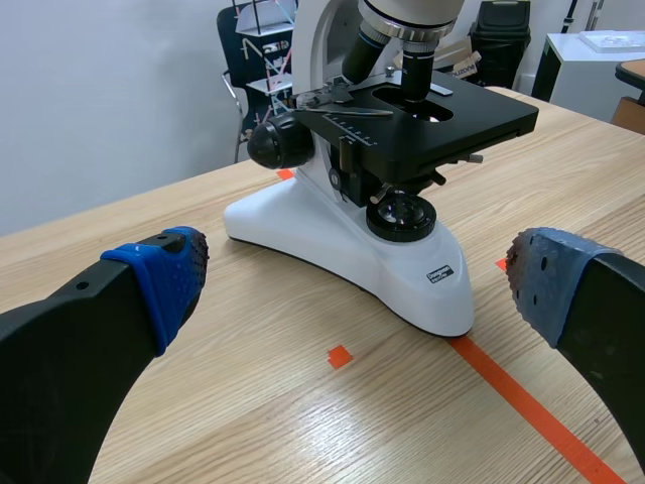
Along the viewing direction, how far away is point (167, 134) (inches)?

Roughly 55.2 inches from the viewpoint.

Where along the depth axis is point (270, 296), counting from the camera (inches)?

About 16.0 inches from the camera.

What is the distance between the camera and point (211, 286) (inches)?

Roughly 16.5 inches from the viewpoint.

